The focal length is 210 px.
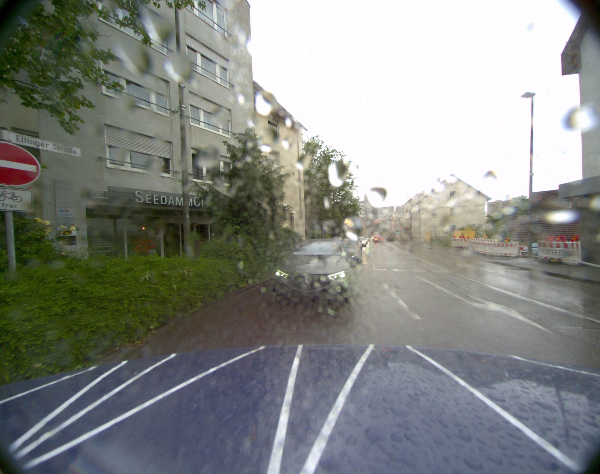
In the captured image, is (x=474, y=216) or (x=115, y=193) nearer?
(x=115, y=193)

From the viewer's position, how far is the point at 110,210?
789 cm

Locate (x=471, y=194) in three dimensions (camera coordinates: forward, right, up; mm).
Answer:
(35089, 28437, 7375)

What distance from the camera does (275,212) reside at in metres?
8.44

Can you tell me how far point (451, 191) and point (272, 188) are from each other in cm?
3936

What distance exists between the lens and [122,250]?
10078 mm

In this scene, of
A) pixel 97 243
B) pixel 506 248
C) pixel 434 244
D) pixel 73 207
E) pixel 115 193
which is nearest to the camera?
pixel 73 207

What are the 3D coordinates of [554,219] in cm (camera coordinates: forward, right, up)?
(2506, 3015, 239)

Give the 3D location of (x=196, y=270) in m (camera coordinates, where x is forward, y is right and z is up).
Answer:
(5.10, -2.54, -0.75)

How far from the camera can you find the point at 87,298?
10.2 feet

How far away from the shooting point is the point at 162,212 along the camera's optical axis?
8.96 meters

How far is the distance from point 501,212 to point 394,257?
80.7m

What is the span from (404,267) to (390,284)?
4539mm

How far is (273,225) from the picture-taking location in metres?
8.36

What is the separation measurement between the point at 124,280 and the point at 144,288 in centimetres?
56

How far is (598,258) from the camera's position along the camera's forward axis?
912 centimetres

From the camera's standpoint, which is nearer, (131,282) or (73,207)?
(131,282)

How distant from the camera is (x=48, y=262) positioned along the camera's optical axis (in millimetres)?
3826

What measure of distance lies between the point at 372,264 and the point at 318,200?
13.3m

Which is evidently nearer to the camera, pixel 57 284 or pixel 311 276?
pixel 57 284

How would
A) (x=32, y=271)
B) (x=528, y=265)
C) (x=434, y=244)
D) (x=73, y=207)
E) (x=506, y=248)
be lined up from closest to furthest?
(x=32, y=271) → (x=73, y=207) → (x=528, y=265) → (x=506, y=248) → (x=434, y=244)

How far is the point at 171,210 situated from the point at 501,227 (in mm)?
86471

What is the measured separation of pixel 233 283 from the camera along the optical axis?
5.87 meters
